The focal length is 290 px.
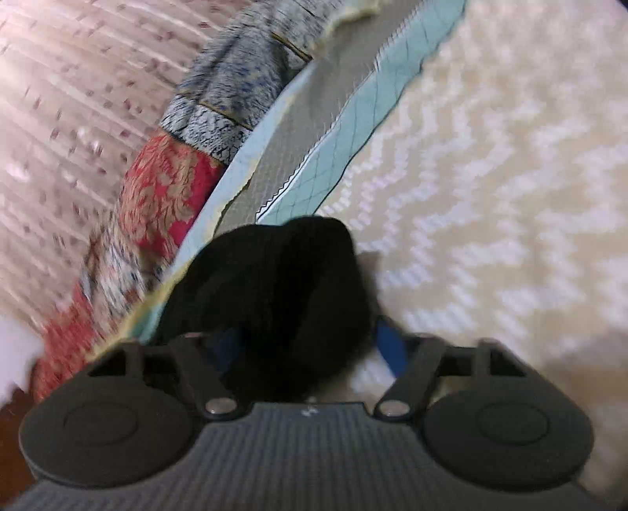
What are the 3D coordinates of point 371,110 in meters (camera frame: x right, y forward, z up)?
(0.052, 0.211, 0.112)

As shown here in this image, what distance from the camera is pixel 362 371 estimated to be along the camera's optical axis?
11.1 centimetres

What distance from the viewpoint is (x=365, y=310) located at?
11.8 cm

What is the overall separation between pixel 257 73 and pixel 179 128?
0.19 meters

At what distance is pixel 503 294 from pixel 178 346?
110 mm

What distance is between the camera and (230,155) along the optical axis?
1.712 ft

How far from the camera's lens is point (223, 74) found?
1.618 ft

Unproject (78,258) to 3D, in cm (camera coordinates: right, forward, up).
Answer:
(-106.3, 105.0, -3.4)

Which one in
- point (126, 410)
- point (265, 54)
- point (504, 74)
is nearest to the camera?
point (126, 410)

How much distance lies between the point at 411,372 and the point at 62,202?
1.41m

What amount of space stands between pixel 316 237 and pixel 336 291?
0.03 metres

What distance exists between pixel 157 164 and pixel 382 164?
499 mm

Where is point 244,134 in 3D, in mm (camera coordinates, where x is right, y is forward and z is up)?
(-120, 519, 222)

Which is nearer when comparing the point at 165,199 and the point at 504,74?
the point at 504,74

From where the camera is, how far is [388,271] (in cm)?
13.5

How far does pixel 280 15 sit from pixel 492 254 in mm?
602

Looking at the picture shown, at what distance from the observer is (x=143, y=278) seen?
536mm

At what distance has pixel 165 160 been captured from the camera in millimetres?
512

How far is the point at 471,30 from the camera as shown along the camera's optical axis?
0.14m

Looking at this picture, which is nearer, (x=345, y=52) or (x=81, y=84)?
(x=345, y=52)

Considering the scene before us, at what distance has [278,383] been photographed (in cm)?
11.7

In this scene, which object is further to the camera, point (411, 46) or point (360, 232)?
point (411, 46)

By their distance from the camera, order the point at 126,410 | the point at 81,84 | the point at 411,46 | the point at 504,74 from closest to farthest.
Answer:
the point at 126,410 < the point at 504,74 < the point at 411,46 < the point at 81,84
